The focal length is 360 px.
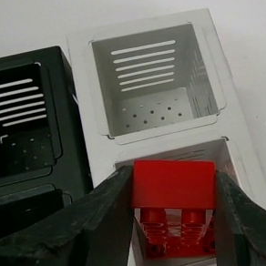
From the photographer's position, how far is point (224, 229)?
10.1 centimetres

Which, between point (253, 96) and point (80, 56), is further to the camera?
point (253, 96)

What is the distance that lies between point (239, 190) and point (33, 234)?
2.53 inches

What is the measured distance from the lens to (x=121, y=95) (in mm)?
348

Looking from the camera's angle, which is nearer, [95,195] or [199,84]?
[95,195]

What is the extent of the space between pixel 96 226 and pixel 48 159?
0.878 feet

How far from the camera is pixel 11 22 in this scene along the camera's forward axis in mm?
433

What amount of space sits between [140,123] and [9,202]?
154 mm

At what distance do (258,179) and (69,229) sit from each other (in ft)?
0.533

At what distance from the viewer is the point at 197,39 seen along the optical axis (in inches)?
10.07

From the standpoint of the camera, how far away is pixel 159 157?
0.241 metres

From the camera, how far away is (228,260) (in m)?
0.091

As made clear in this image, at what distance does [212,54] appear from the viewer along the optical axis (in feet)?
0.826

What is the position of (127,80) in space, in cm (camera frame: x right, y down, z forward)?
(-0.4, -4.6, 32.3)

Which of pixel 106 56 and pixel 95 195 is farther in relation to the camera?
pixel 106 56

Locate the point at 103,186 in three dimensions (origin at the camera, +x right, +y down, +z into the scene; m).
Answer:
(-0.010, 0.018, 0.125)

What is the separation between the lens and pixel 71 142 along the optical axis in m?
0.239
